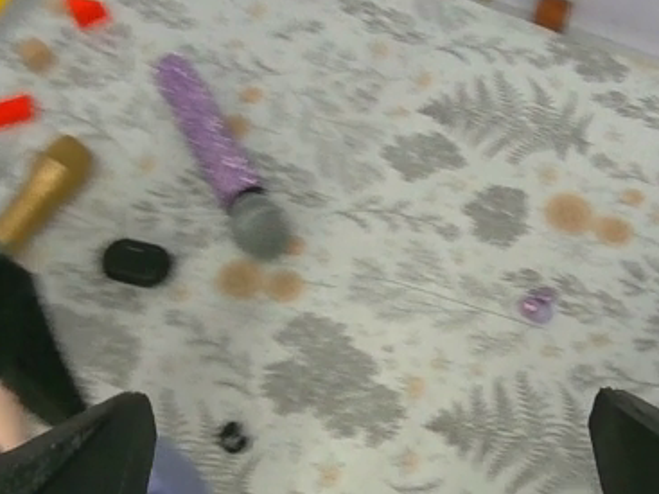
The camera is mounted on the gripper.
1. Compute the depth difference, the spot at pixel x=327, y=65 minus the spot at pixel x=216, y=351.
0.126 m
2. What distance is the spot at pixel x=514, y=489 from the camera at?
0.561 m
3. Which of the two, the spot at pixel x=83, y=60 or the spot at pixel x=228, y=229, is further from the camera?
the spot at pixel x=83, y=60
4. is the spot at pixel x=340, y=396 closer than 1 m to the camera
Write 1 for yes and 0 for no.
1
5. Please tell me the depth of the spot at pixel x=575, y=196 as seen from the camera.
0.669 m
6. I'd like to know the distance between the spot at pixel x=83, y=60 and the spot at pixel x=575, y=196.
0.506 m
